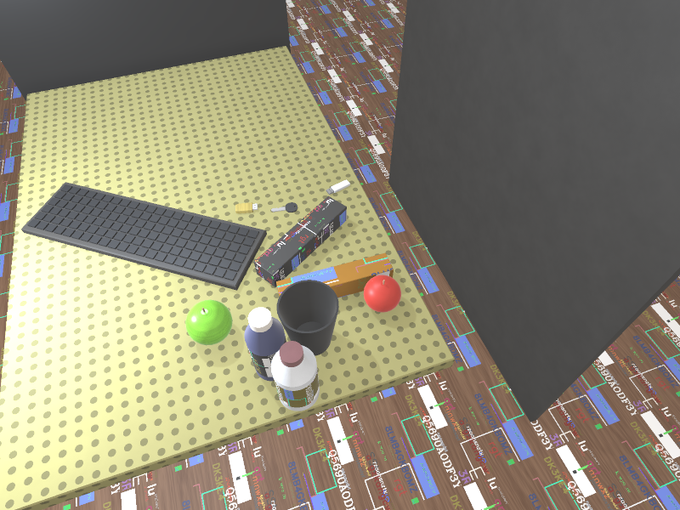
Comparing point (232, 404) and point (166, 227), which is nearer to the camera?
point (232, 404)

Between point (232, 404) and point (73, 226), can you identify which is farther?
point (73, 226)

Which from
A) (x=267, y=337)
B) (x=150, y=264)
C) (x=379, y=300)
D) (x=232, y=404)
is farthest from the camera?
(x=150, y=264)

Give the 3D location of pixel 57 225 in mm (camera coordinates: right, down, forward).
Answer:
(-520, -54, 868)

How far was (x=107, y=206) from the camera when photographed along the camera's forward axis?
0.895m

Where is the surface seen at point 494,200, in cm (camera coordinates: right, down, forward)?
(38.1, -13.5, 116.6)

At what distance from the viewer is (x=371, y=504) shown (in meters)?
1.175

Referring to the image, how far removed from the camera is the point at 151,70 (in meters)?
1.207

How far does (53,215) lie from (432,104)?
3.237 feet

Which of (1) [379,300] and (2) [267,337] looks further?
(1) [379,300]

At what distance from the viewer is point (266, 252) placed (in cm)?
79.8

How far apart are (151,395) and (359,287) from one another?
0.354m

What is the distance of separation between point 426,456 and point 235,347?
74.9 cm

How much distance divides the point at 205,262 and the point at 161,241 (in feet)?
0.320

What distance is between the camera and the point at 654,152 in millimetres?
708

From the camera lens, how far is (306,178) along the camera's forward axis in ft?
3.156

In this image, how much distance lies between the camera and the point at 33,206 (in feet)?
3.016

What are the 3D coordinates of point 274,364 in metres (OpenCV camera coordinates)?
(-0.086, 0.142, 0.613)

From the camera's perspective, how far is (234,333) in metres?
0.749

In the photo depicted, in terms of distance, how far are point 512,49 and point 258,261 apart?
0.663 meters

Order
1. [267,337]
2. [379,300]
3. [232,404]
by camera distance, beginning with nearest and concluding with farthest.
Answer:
[267,337], [232,404], [379,300]

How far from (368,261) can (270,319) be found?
23.7 centimetres

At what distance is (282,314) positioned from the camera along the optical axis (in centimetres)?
68.0
